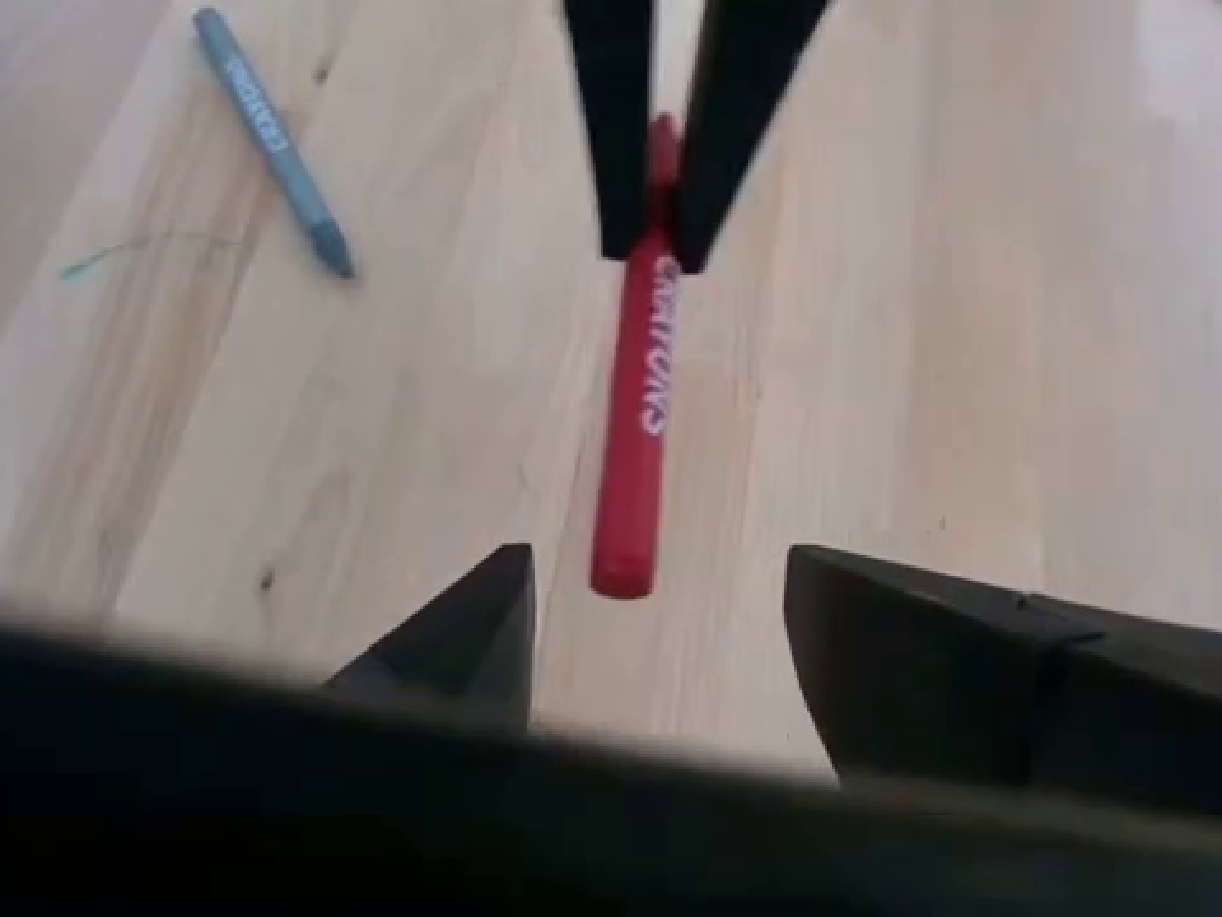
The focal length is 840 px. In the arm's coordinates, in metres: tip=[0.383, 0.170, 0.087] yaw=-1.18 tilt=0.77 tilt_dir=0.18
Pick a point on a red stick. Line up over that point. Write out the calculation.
Red stick: pixel (640, 396)
Spot straight below the gripper: (545, 689)
Error right in the picture ≈ -0.005 m (measured in the arm's xy plane; from this camera angle, the point appears right of the landing spot)
Error up in the picture ≈ 0.025 m
Picture right, in the arm's axes = (cos(yaw), sin(yaw)) = (cos(-1.18), sin(-1.18)) = (0.381, -0.925)
Picture up, in the arm's axes = (-sin(yaw), cos(yaw)) = (0.925, 0.381)
Move = error right × picture right + error up × picture up = -0.005 × (0.381, -0.925) + 0.025 × (0.925, 0.381) = (0.021, 0.014) m
Goal = tip + move = (0.383, 0.170) + (0.021, 0.014) = (0.404, 0.184) m
Length of the move = √(0.021² + 0.014²) = 0.025 m
Lined up before moving (within 0.02 m)? 0.025 ≥ 0.02, so no
